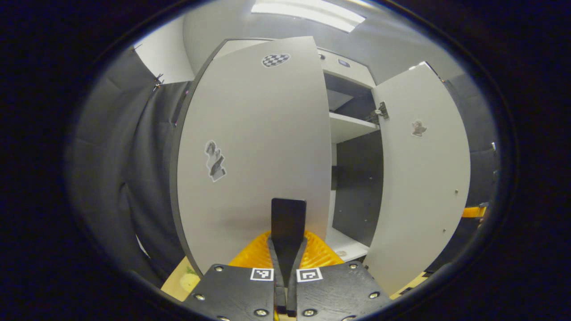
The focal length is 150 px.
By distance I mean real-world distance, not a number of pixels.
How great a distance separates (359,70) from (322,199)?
495 millimetres

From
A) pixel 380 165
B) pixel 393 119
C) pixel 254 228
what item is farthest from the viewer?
pixel 380 165

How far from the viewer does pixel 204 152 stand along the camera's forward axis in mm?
190

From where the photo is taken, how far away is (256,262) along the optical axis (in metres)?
0.083

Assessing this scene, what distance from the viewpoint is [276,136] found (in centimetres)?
18.4

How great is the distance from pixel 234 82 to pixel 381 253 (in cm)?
60.6

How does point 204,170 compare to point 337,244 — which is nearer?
point 204,170

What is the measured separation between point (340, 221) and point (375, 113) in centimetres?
48.4

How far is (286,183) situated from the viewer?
178mm

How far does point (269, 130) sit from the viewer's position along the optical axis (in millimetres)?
185

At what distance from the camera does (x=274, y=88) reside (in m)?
0.191

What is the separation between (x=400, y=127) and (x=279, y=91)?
0.313 metres

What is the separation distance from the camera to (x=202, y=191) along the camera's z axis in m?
0.186

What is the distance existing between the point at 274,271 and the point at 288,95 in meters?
0.231

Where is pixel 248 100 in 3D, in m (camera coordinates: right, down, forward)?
(-0.054, -0.109, 0.192)

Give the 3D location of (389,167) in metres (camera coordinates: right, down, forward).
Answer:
(0.288, 0.014, 0.312)

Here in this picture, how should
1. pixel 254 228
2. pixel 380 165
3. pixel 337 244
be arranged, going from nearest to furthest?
1. pixel 254 228
2. pixel 380 165
3. pixel 337 244

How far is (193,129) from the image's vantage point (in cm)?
19.4

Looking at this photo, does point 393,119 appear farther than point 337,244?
No

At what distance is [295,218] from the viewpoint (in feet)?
0.415

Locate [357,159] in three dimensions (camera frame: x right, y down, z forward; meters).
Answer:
(0.255, -0.014, 0.453)

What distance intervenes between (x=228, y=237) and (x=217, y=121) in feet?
0.663

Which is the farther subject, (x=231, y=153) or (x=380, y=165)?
(x=380, y=165)
